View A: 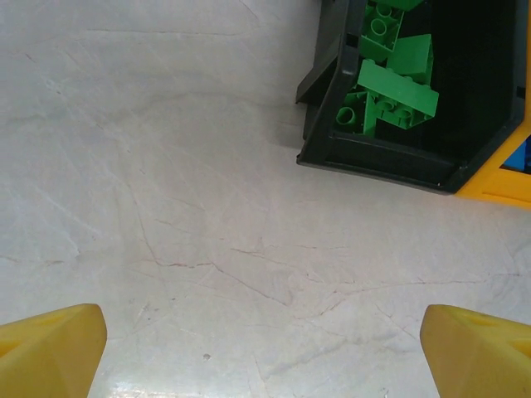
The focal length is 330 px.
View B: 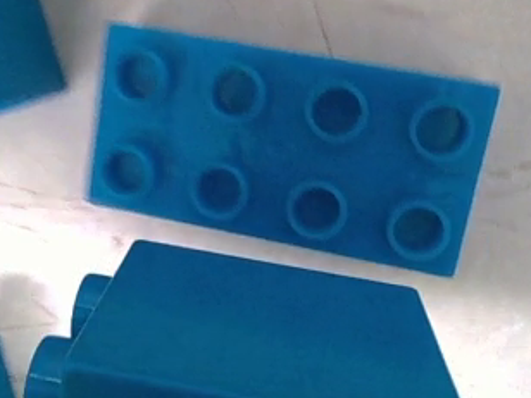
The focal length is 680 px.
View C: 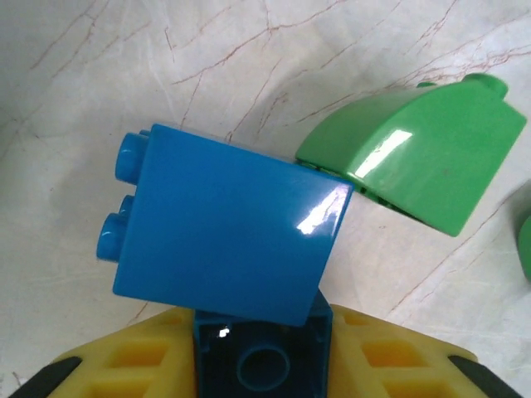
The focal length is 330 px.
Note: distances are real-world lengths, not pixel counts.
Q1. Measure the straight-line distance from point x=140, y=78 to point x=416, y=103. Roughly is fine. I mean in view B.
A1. Roughly 45 millimetres in a straight line.

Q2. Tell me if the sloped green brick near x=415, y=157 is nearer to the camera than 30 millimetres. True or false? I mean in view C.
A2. false

